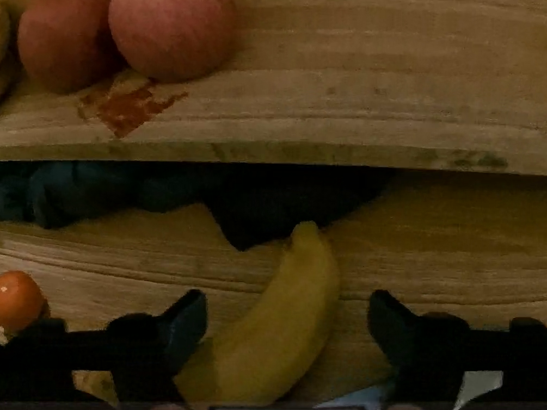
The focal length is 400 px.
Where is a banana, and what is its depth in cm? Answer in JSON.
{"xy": [250, 364], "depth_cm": 13.1}
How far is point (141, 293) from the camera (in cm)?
19.0
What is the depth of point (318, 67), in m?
0.185
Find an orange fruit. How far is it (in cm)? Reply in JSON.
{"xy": [14, 298], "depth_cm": 16.4}
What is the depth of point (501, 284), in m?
0.171
